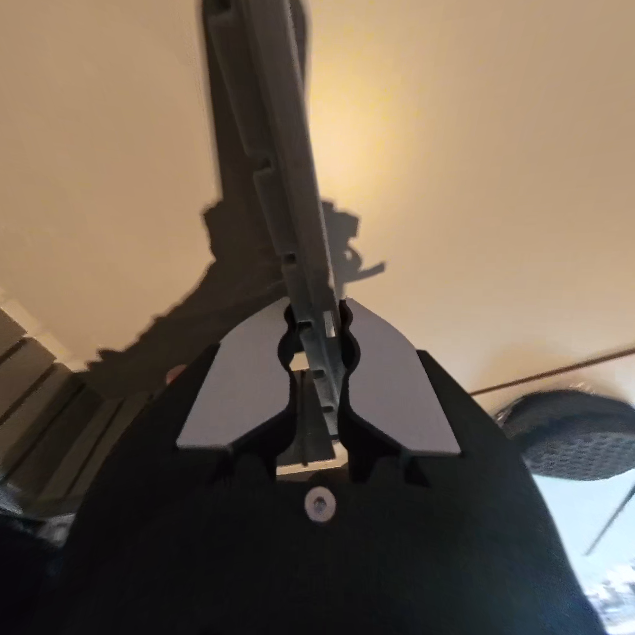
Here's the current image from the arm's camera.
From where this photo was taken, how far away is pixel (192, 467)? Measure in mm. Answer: The camera is 59 mm from pixel (192, 467).
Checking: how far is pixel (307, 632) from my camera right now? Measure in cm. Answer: About 3.7 cm from the camera.
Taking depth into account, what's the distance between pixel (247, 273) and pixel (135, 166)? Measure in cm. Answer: Straight line: 9.0 cm.
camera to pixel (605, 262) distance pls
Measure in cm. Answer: The camera is 20.8 cm from pixel (605, 262).
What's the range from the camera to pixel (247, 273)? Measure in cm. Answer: Roughly 20.2 cm from the viewpoint.
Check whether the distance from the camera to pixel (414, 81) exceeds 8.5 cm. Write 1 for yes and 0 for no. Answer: 1
